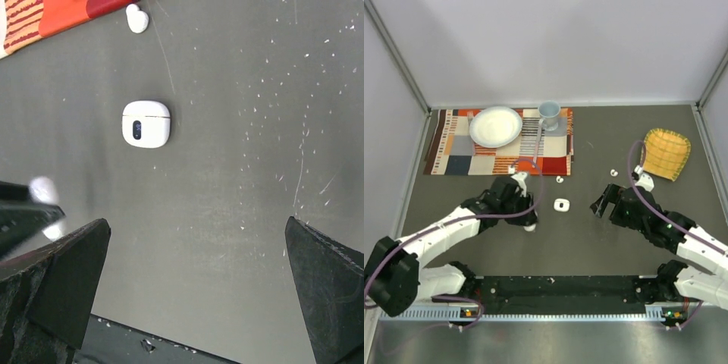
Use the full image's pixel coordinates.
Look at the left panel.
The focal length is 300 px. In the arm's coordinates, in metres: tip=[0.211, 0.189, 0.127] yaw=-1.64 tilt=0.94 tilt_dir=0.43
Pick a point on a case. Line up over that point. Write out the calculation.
Case: at (146, 125)
Spot straight below the gripper: (274, 199)
Error right in the picture ~ -0.116 m
Error up in the picture ~ 0.064 m
Picture right, in the arm's axes = (cos(yaw), sin(yaw)) = (cos(-1.64), sin(-1.64)) = (-0.069, -0.998)
Picture up, in the arm's axes = (-sin(yaw), cos(yaw)) = (0.998, -0.069)
Move = error right * picture right + error up * picture up = -0.116 * (-0.069, -0.998) + 0.064 * (0.998, -0.069) = (0.072, 0.111) m
Target = tip + move = (0.211, 0.189) + (0.072, 0.111) = (0.283, 0.300) m
Length of the move = sqrt(0.072**2 + 0.111**2) = 0.132 m
Lined up to begin with (within 0.02 m)? 0.132 >= 0.02, so no
